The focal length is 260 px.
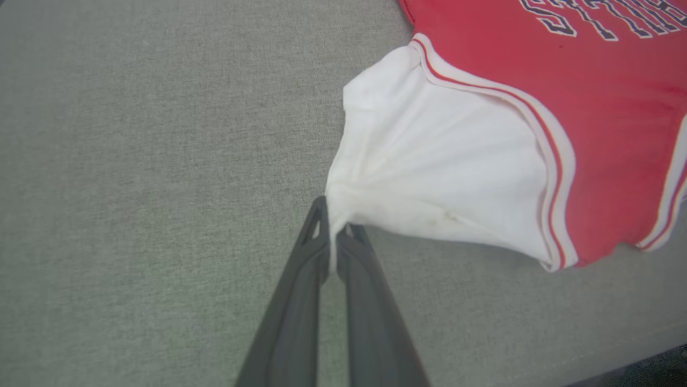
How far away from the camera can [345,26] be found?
0.635ft

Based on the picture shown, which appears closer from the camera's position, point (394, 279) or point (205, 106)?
point (394, 279)

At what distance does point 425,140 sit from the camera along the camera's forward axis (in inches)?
5.34

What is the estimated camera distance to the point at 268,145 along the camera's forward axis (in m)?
0.155

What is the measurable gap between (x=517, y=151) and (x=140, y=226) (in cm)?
20.3

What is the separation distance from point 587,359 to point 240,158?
21.1 cm

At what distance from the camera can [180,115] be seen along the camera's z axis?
0.531 ft

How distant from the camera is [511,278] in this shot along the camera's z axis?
5.41 inches

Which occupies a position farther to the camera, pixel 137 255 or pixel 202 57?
pixel 202 57

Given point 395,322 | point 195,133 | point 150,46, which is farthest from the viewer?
point 150,46

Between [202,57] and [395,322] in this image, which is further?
[202,57]

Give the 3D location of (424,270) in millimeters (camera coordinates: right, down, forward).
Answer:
(44, 45, 138)

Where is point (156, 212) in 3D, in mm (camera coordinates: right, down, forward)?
(-100, 15, 140)

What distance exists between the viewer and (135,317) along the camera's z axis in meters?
0.124

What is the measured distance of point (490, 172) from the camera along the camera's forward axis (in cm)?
12.9

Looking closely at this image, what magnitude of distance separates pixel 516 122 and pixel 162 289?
0.669ft

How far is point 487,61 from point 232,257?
0.630 ft

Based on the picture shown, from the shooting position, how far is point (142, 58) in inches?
7.16

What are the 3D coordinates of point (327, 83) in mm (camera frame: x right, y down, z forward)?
(-9, -67, 172)

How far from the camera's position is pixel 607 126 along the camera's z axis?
0.144 m

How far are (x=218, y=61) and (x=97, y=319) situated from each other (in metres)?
0.165

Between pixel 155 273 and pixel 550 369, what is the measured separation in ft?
0.664

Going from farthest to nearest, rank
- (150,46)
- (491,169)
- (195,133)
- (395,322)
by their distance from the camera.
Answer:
(150,46) > (195,133) > (491,169) > (395,322)
